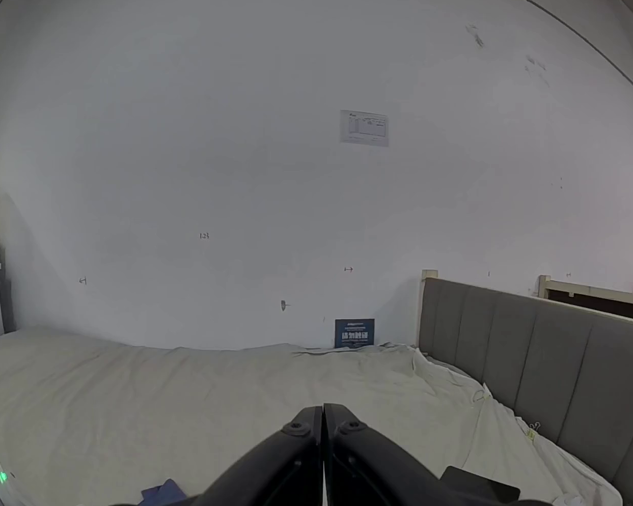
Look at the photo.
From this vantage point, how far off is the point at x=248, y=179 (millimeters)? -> It's 1169 millimeters away.
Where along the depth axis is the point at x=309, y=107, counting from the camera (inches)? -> It's about 47.0 inches away.
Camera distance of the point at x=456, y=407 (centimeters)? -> Around 59.0 centimeters.
